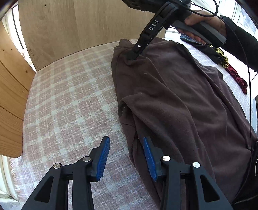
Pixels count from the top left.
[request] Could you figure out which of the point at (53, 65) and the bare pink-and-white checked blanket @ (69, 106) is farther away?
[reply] The point at (53, 65) sits farther back.
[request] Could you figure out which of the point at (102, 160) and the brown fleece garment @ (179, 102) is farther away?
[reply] The brown fleece garment @ (179, 102) sits farther back.
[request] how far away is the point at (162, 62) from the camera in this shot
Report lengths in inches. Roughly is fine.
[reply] About 9 inches.
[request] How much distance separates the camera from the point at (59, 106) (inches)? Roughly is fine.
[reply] It's 6 inches away.
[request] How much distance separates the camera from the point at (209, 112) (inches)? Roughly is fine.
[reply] It's roughly 6 inches from the lens.
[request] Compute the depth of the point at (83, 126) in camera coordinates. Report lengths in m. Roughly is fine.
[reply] The depth is 0.14 meters.
